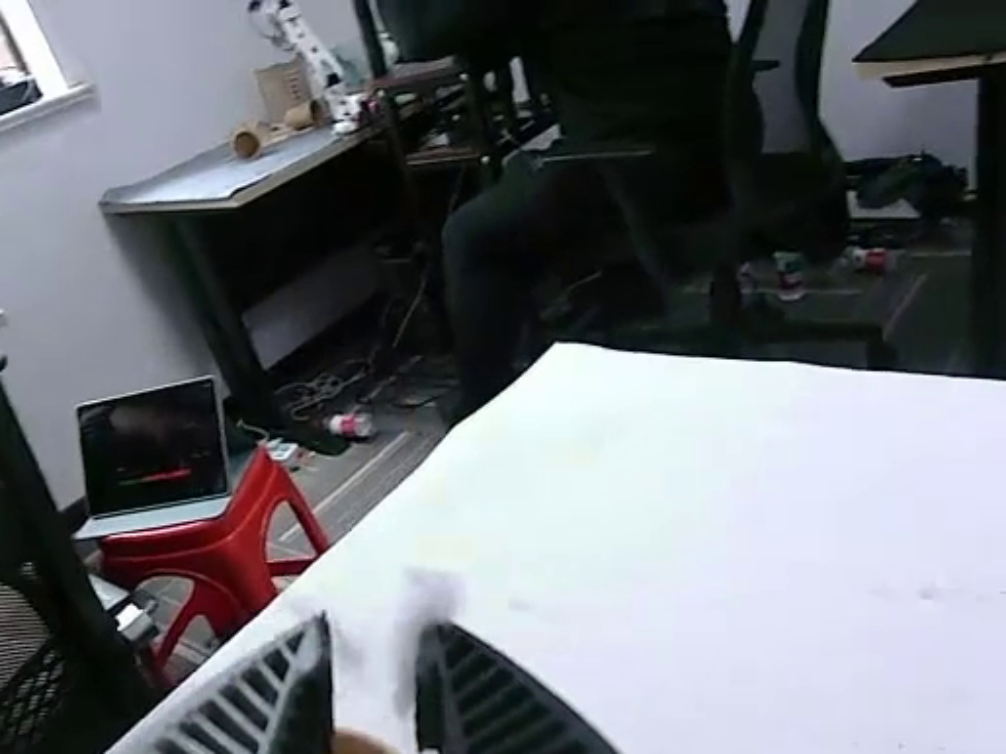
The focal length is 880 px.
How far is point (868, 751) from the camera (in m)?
0.379
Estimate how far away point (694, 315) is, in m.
2.061
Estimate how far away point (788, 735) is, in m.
0.397
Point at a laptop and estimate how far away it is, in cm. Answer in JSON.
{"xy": [159, 467], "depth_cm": 139.2}
